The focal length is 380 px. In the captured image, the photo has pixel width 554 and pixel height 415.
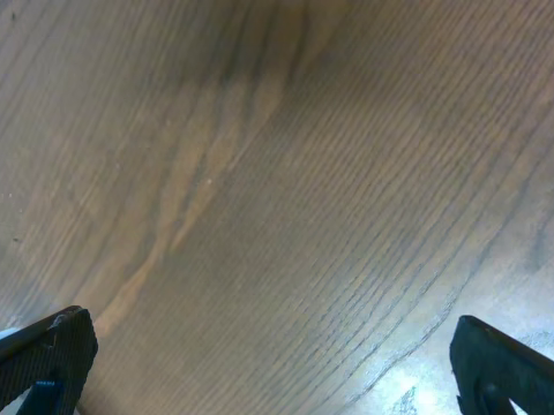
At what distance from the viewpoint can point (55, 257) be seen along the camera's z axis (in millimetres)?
317

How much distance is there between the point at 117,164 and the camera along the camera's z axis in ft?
0.952

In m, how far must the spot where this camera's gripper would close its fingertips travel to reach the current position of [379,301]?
0.161

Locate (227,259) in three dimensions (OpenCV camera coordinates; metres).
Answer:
(-0.035, 0.038, 0.268)

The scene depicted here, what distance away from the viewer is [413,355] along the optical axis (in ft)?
0.774

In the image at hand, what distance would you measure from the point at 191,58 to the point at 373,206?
164 millimetres

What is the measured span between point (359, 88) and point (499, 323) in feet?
0.533

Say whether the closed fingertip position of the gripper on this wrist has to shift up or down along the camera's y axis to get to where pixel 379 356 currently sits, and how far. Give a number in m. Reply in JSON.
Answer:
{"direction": "down", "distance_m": 0.062}

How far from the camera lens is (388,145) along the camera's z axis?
0.755ft

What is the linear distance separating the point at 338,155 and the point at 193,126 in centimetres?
10.7

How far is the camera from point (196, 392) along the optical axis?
286 mm

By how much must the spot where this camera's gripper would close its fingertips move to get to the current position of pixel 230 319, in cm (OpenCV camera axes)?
(-3.2, 4.7, 17.7)

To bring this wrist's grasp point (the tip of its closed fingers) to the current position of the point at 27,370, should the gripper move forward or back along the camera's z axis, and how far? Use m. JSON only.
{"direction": "back", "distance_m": 0.023}

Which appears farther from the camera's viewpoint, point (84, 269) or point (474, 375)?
point (84, 269)

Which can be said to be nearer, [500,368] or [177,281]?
[500,368]

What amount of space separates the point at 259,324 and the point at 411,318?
102 mm

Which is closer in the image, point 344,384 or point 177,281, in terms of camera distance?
point 344,384

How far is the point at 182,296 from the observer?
0.926ft

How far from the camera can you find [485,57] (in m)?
0.211

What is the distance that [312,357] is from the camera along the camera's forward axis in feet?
0.839

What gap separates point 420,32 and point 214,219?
0.178m

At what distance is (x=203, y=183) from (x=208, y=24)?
0.365 ft

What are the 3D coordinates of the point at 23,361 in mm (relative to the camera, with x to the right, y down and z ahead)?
(-49, 30, 71)

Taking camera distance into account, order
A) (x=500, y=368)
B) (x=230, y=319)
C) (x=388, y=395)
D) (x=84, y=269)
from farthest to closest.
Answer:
(x=84, y=269)
(x=230, y=319)
(x=388, y=395)
(x=500, y=368)

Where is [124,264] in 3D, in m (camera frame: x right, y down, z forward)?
(-0.122, 0.046, 0.296)

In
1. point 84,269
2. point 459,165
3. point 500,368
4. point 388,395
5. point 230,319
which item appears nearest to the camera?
point 500,368

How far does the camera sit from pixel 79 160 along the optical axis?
301 mm
